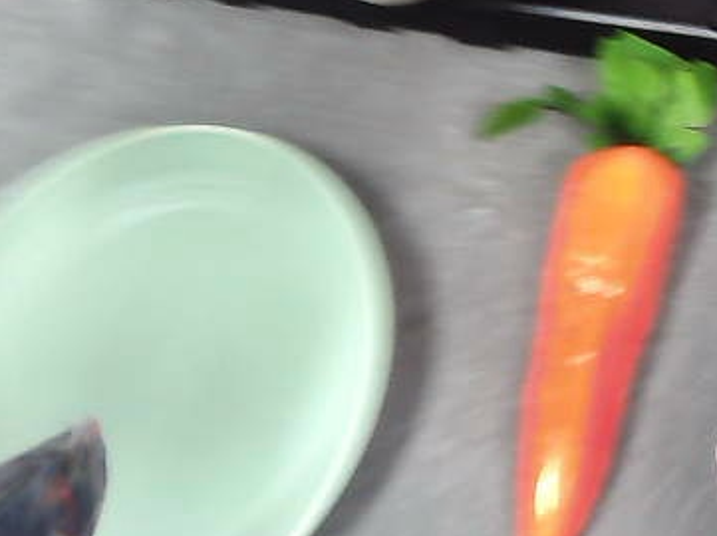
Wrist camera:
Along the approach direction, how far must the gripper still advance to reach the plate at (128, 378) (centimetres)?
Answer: I'd say 19.7 centimetres.
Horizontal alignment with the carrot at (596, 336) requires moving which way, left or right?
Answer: It's right for the carrot at (596, 336).
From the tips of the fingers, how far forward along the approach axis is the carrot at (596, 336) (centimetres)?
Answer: 13.8 centimetres ahead.
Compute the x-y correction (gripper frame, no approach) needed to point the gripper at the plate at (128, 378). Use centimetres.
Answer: Shift 11.4 centimetres left and 9.3 centimetres down.
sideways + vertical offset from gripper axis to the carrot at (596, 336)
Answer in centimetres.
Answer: It's 5.5 centimetres right and 4.7 centimetres down.
